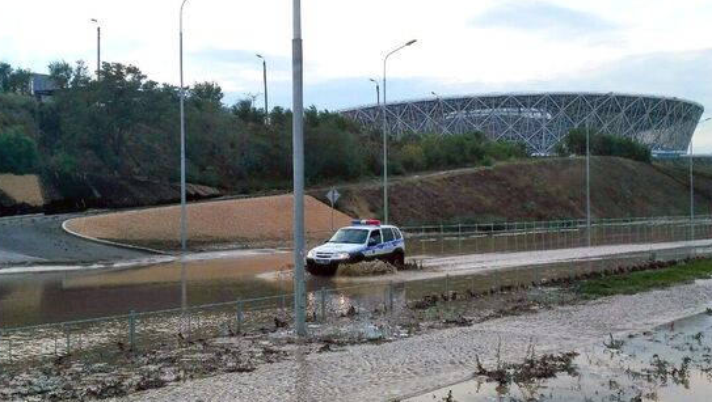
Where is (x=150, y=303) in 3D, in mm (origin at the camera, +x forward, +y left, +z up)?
(20745, 4955, -2463)

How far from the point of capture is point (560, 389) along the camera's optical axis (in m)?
9.85

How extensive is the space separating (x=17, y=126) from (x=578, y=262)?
56263mm

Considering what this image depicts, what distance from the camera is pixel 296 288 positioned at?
1462 cm

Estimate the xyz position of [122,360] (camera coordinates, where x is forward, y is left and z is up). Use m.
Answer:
(12.38, 3.35, -2.30)

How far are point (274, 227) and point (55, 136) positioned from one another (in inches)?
1335

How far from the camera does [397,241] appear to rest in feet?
104

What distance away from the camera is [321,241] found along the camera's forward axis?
169 feet

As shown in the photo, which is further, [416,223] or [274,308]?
[416,223]

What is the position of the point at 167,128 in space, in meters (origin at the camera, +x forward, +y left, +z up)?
(79.44, 17.38, 6.64)

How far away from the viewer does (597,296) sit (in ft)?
66.2

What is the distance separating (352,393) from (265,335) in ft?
16.3

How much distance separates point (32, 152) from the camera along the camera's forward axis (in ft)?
196

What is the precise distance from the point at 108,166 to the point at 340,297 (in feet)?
186

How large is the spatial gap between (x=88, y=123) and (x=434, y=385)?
67.0 metres

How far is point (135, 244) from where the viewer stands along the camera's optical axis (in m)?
42.6

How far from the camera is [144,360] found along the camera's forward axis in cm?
1228

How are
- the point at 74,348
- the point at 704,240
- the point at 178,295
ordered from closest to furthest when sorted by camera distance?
the point at 74,348 < the point at 178,295 < the point at 704,240

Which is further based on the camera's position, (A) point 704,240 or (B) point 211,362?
(A) point 704,240

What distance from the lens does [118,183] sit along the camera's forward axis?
61.1m

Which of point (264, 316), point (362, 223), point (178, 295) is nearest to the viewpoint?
point (264, 316)

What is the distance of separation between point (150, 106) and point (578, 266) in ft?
170

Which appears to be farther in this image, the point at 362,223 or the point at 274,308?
the point at 362,223
